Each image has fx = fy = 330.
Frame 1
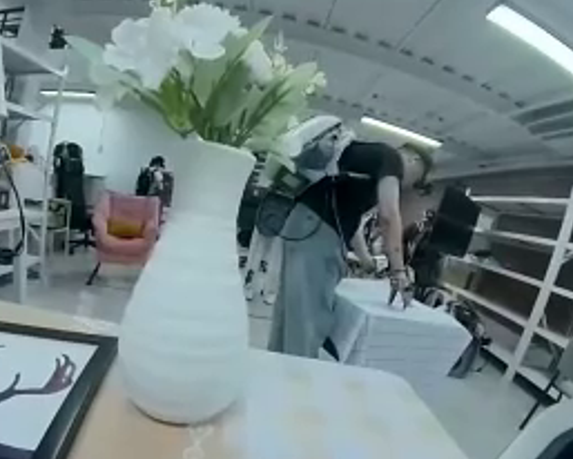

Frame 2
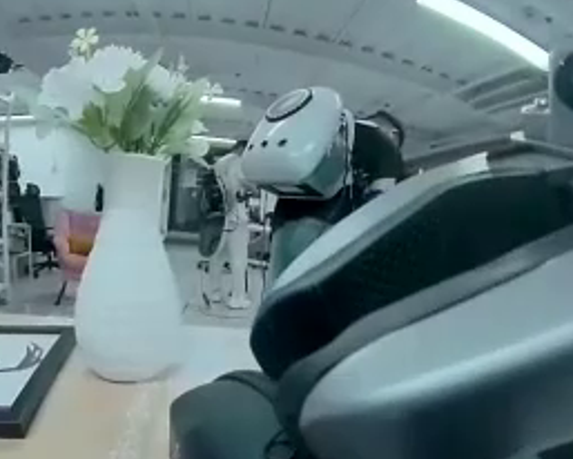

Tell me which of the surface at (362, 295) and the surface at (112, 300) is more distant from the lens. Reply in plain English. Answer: From the camera's viewpoint, the farther of the surface at (362, 295) and the surface at (112, 300) is the surface at (112, 300).
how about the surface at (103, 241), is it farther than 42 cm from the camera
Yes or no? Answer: no
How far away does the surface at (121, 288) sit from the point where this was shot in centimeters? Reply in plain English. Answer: The distance from the camera to the surface at (121, 288) is 27.0 cm.
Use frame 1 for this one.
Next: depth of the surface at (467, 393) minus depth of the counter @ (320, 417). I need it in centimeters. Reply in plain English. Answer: Behind the counter @ (320, 417), at a greater camera distance, sits the surface at (467, 393), by 206.1 cm.
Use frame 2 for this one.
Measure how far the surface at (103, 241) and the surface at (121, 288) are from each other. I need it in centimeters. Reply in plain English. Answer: The surface at (121, 288) lies at a distance from the surface at (103, 241) of about 4.5 cm.
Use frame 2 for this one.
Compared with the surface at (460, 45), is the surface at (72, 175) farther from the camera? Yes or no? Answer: yes
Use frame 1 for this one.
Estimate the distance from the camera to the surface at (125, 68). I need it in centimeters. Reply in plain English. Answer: The distance between the lens and the surface at (125, 68) is 18.7 cm.
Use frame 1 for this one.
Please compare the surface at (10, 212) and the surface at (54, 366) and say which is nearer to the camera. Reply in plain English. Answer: Of the two, the surface at (10, 212) and the surface at (54, 366), the one nearest the camera is the surface at (54, 366).
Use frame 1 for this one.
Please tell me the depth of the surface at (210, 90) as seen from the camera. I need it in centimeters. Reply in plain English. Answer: The surface at (210, 90) lies at roughly 22.4 cm from the camera.
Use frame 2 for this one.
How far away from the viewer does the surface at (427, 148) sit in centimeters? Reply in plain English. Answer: The surface at (427, 148) lies at roughly 476.8 cm from the camera.
